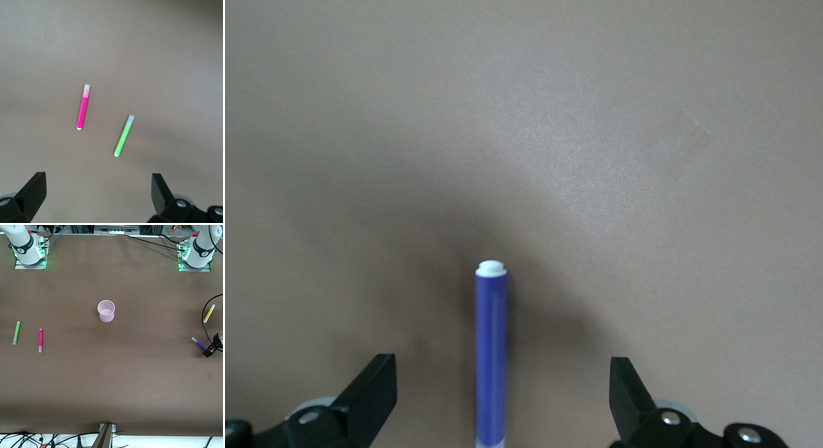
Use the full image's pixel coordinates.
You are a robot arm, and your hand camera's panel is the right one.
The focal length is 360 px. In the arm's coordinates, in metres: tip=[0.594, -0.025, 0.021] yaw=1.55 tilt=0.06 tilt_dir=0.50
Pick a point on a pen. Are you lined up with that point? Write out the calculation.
Pen: at (491, 358)
Where the gripper would land: (505, 354)
Error right in the image ≈ -0.006 m
Error up in the image ≈ -0.001 m
Image right, in the arm's axes = (cos(yaw), sin(yaw)) = (cos(1.55), sin(1.55)) = (0.021, 1.000)
Image up, in the arm's axes = (-sin(yaw), cos(yaw)) = (-1.000, 0.021)
Move = error right * image right + error up * image up = -0.006 * (0.021, 1.000) + (-0.001) * (-1.000, 0.021) = (0.001, -0.006) m
New position = tip + move = (0.594, -0.025) + (0.001, -0.006) = (0.595, -0.031) m
Distance to move = sqrt(0.001^2 + (-0.006)^2) = 0.006 m
Lined up (within 0.02 m)? 0.006 < 0.02, so yes
